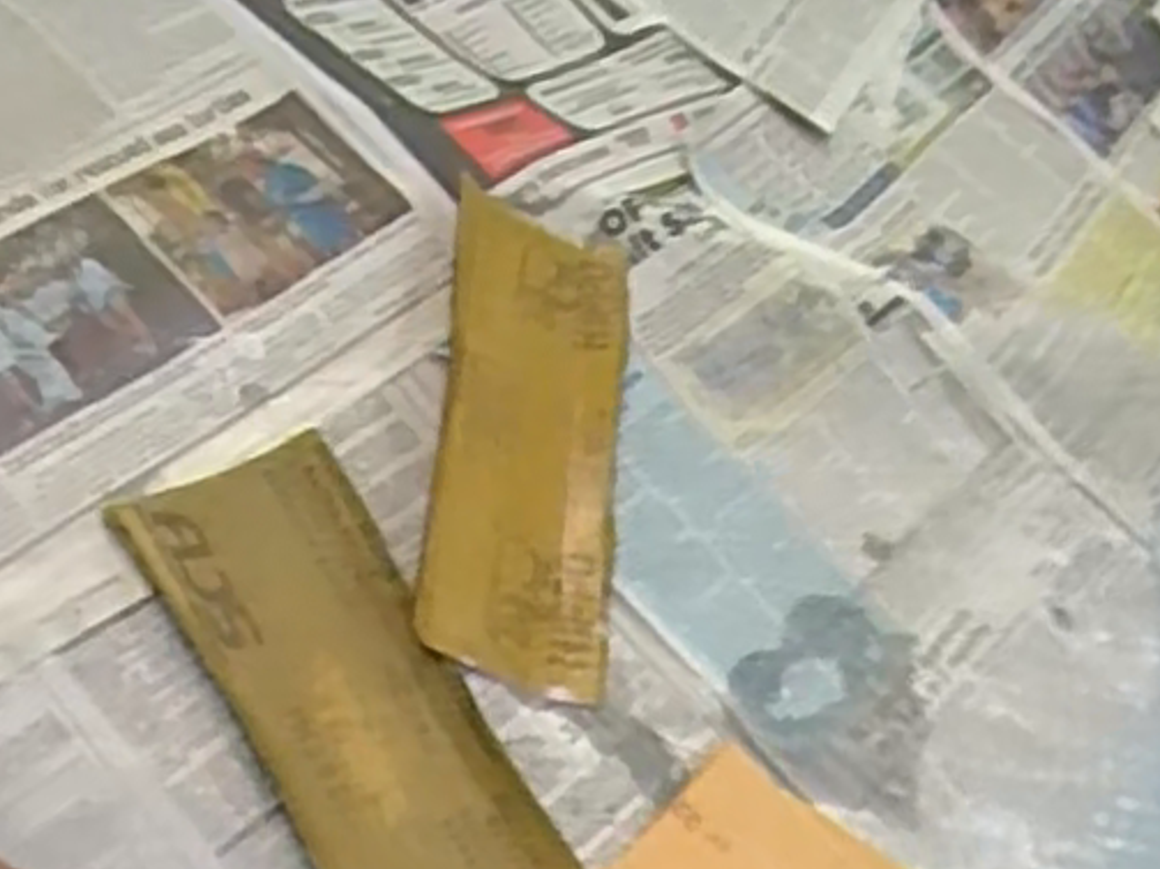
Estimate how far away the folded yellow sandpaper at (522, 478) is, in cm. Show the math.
Endpoints: (542, 224), (509, 689)
Real span ≈ 19.5 cm
Apparent span = √((542 − 509)² + (689 − 224)²) = 466 px
Focal length ≈ 1570 px
Distance = focal length × real span / apparent span = 1570 × 19.5 / 466 = 65.7 cm
